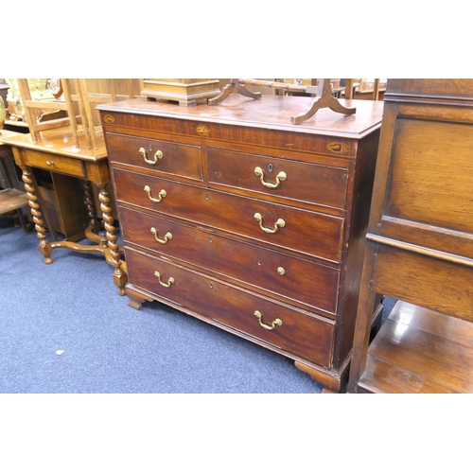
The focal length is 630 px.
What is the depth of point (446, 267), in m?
1.982
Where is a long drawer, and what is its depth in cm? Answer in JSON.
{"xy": [236, 215], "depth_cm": 248.7}
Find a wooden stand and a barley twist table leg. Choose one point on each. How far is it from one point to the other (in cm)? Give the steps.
Wooden stand: at (299, 118), depth ≈ 221.7 cm
Barley twist table leg: at (112, 240), depth ≈ 319.0 cm
Offset in the image plane ≈ 95.0 cm
Depth offset = 319.0 - 221.7 = 97.3 cm
Distance = sqrt(offset in the image plane^2 + depth offset^2) = sqrt(95.0^2 + 97.3^2) = 136.0 cm
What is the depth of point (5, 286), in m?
3.426
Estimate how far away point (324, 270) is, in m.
2.352
